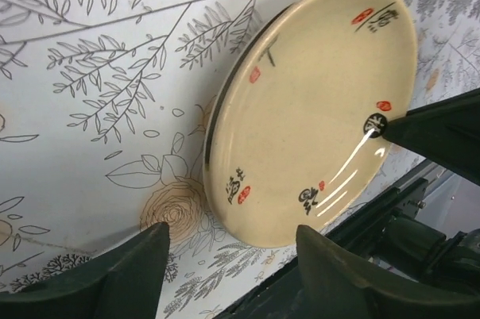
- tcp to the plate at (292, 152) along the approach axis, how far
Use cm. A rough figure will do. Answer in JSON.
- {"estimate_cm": 6}
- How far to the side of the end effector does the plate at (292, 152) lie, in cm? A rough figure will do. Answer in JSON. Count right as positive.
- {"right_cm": 4}
